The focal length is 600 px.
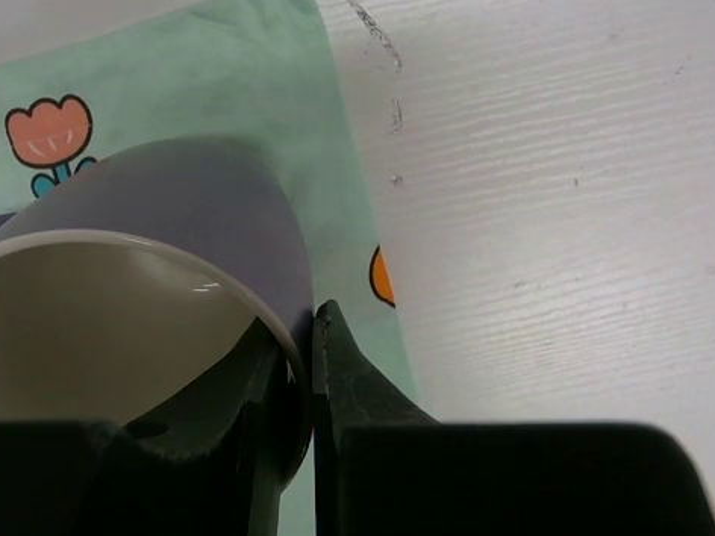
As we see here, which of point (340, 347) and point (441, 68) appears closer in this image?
point (340, 347)

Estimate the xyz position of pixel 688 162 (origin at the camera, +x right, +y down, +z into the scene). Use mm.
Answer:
(112, -36, 207)

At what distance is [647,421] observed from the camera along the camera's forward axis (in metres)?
0.247

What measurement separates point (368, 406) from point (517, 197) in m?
0.146

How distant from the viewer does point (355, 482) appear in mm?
33

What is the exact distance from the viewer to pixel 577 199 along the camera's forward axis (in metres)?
0.212

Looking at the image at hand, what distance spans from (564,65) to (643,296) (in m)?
0.090

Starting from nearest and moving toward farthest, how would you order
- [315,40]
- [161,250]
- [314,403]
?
[314,403]
[161,250]
[315,40]

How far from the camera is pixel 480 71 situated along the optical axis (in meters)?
0.196

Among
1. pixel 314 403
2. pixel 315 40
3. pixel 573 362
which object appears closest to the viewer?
pixel 314 403

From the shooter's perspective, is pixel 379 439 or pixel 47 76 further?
pixel 47 76

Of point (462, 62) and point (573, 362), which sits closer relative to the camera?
point (462, 62)

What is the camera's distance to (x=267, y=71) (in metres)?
0.195

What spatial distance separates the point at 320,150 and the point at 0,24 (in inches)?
4.58

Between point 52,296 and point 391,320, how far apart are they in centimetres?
12.1

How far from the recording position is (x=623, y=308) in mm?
228

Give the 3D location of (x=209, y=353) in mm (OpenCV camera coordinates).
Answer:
(-43, 25, 175)

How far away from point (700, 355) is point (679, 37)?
11.9 centimetres

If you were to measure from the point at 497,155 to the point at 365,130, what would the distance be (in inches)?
1.81

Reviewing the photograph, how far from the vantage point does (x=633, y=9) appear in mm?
189

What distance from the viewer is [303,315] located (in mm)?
131

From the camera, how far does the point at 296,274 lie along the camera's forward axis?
5.59 inches

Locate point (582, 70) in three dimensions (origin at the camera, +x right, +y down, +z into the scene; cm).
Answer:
(7.3, -6.5, 19.6)
